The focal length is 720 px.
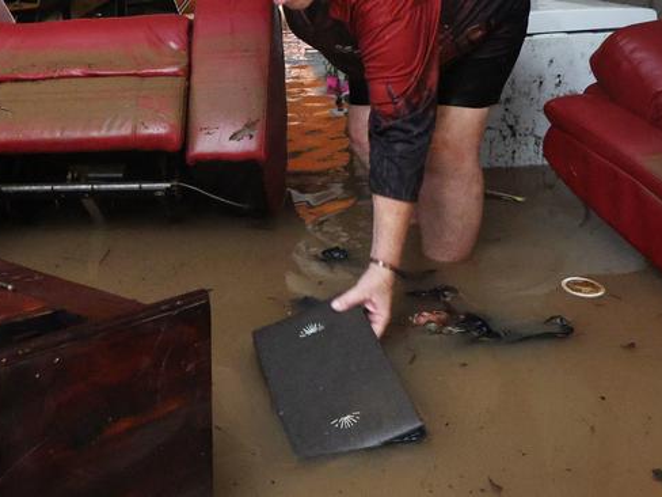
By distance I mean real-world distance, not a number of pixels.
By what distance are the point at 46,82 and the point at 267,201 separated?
2.17 feet

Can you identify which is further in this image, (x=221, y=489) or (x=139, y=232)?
(x=139, y=232)

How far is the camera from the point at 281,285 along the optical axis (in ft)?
5.84

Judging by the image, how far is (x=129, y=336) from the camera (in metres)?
0.83

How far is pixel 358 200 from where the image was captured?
89.6 inches

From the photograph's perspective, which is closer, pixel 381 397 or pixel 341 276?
pixel 381 397

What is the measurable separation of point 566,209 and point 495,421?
1.10m

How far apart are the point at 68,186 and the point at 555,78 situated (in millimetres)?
1628

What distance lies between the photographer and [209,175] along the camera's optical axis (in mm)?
1912

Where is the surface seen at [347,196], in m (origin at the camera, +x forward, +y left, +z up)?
(2.31, -0.05, 0.17)

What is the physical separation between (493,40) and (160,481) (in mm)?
1217

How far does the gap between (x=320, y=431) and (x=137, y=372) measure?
0.45 meters

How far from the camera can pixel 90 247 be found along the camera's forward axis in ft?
6.68

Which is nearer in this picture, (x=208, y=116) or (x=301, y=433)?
(x=301, y=433)

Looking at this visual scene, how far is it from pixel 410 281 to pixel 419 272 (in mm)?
61

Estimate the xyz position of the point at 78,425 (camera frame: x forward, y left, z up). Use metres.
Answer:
(0.82, 0.28, -0.20)

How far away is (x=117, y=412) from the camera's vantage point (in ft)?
2.79

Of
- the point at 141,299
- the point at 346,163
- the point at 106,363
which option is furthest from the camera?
the point at 346,163

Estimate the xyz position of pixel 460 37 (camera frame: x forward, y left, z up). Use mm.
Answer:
(1570, -285, 463)

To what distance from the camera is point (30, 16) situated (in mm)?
4246

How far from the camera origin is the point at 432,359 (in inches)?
58.2

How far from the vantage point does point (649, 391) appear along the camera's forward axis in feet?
4.42

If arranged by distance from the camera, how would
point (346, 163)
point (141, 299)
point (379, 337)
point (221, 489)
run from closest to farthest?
1. point (221, 489)
2. point (379, 337)
3. point (141, 299)
4. point (346, 163)
